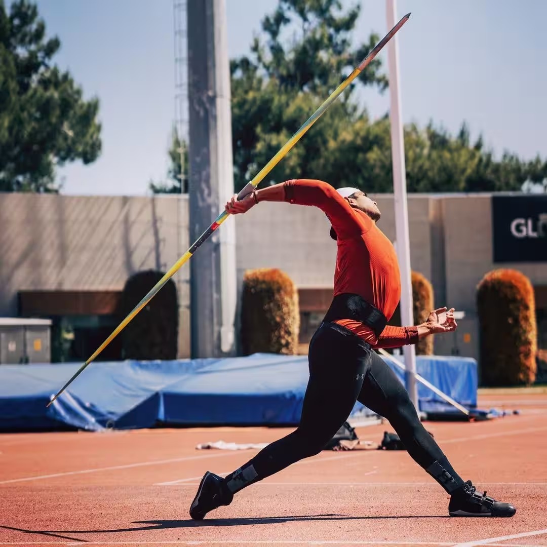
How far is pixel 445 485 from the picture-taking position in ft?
20.7

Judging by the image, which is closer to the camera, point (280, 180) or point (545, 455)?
point (545, 455)

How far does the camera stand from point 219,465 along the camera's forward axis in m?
11.6

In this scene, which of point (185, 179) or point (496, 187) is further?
point (496, 187)

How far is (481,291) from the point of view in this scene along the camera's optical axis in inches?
1236

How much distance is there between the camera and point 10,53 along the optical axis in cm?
4950

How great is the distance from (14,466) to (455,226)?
76.3 ft

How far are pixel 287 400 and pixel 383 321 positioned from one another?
11653mm

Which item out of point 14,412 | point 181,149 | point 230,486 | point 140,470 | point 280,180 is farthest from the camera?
point 280,180

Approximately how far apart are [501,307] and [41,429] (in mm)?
16652

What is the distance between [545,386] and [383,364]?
26.4 m

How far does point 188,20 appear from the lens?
1097 inches

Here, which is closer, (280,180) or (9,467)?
(9,467)

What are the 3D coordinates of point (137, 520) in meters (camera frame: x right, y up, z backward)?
(-0.87, -1.58, -6.67)

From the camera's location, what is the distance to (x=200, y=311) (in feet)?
93.9

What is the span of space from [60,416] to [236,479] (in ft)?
41.6

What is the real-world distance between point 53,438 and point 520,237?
20.3m

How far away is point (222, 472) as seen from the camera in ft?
34.9

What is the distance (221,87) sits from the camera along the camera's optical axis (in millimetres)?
28031

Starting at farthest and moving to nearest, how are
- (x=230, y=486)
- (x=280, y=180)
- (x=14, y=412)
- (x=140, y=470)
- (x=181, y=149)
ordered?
(x=280, y=180), (x=181, y=149), (x=14, y=412), (x=140, y=470), (x=230, y=486)

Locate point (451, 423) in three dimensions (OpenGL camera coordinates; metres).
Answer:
(3.11, -2.62, -18.22)

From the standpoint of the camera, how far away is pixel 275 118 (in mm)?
51469

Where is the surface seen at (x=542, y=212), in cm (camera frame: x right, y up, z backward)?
(859, 195, -3341)
